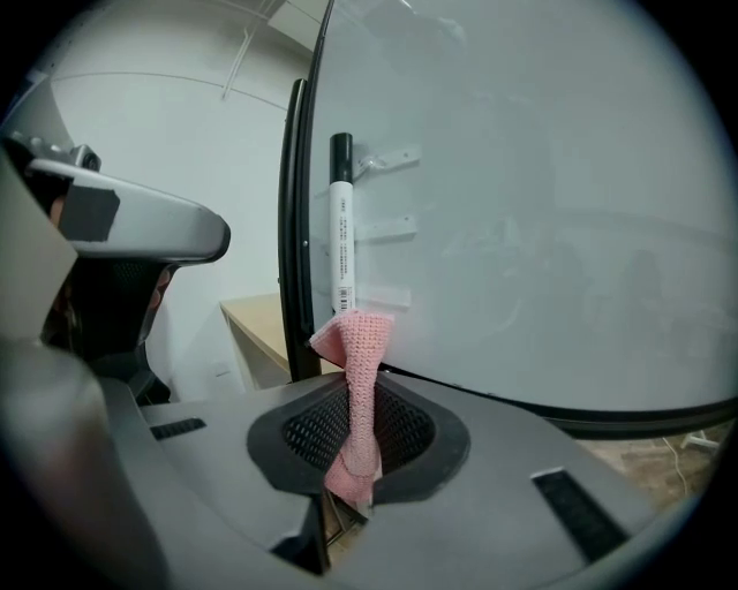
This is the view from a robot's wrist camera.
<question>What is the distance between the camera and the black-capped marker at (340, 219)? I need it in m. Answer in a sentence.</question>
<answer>The camera is 0.104 meters from the black-capped marker at (340, 219).</answer>
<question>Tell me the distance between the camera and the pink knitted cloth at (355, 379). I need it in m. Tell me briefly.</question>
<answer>0.094 meters from the camera.</answer>
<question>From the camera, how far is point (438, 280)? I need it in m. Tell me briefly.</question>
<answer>Around 0.087 meters.</answer>
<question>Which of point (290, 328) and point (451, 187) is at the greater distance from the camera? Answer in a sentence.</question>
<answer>I'd go with point (290, 328).</answer>
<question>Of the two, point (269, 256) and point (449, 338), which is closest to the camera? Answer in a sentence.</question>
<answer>Point (449, 338) is closer.</answer>
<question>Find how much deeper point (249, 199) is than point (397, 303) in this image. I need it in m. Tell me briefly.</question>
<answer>Just about 0.767 meters.</answer>
